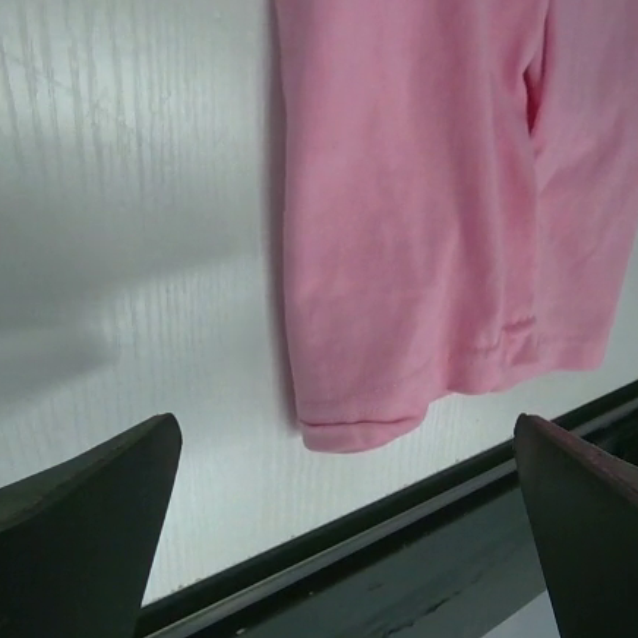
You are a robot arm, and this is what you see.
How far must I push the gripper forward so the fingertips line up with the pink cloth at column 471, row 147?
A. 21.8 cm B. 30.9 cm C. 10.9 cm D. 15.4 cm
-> C
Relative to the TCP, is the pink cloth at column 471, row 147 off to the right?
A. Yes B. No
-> A
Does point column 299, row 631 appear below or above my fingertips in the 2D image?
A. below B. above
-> A
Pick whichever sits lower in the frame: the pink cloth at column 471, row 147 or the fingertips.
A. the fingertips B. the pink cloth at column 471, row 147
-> A
